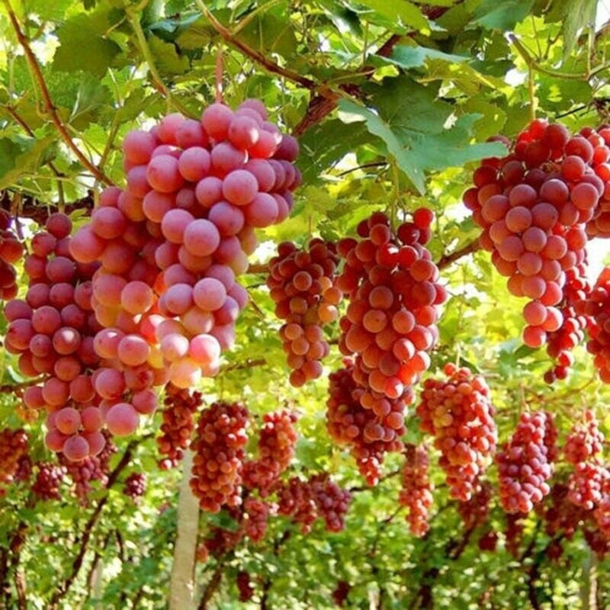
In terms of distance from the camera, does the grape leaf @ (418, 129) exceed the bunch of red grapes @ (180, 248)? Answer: Yes
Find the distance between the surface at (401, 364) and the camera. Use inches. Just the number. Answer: 45.7
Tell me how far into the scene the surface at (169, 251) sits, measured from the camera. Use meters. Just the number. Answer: 0.865
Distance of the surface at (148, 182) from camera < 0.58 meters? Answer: No
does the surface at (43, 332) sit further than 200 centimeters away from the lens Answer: No
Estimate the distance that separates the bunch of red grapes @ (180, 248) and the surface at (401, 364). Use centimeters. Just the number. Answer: 35.3
